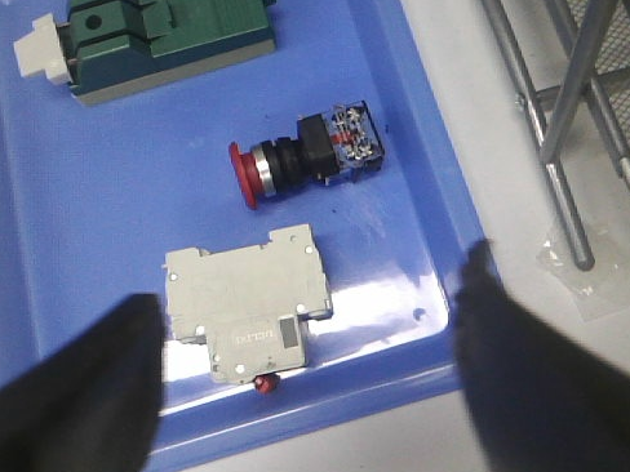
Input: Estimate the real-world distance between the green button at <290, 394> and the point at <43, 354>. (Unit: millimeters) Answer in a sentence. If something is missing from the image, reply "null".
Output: null
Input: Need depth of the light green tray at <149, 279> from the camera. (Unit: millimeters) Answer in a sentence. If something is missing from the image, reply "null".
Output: null
Input: How far would I have to move to get from the point at <563, 154> to the green block at <159, 34> in a straight line? (Unit: millimeters) Answer in a sentence. If something is missing from the image, reply "null".
Output: The distance of the point at <563, 154> from the green block at <159, 34> is about 232mm.
Input: When you look at this photo, can you tell me which of the two, the point at <409, 23> or the white block at <244, 303>, is positioned farther away from the camera that took it? Answer in a sentence. If something is missing from the image, reply "null".
Output: Given the point at <409, 23> and the white block at <244, 303>, the farther one from the lens is the point at <409, 23>.
Input: Any button in view? True or false?
Output: True
